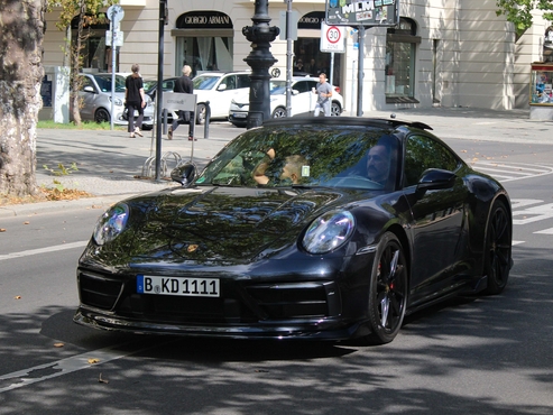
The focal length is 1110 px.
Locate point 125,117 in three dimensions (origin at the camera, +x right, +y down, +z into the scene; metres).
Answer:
(-4.24, -2.53, 31.17)

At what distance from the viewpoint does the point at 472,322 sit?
7755mm

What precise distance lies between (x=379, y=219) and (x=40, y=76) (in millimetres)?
8858

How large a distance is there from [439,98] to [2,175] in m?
37.1

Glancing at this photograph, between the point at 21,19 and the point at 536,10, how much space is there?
126 feet

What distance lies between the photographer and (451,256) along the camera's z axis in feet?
26.1

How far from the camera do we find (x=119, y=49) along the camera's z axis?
4766 cm

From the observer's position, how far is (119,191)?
16.4 m

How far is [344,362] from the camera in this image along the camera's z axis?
6.49m

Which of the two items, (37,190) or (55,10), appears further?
(55,10)

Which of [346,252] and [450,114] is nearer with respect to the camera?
[346,252]

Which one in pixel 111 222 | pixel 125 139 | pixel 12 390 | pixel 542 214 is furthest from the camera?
pixel 125 139

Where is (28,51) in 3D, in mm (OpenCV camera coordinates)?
(-3217, -2031, 14469)

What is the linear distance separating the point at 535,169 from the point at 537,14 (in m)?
29.0

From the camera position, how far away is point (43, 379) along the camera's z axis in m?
6.02

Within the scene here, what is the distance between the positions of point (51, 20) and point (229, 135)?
22.3 metres

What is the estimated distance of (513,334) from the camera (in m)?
7.33

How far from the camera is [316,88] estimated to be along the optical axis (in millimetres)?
33643

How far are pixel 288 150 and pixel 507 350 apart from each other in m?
2.06

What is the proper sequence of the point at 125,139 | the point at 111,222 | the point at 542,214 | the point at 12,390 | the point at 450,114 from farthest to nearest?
the point at 450,114 → the point at 125,139 → the point at 542,214 → the point at 111,222 → the point at 12,390

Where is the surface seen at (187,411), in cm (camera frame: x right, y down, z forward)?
(-43, 100, 542)

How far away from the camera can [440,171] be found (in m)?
7.56

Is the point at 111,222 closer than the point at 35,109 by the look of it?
Yes
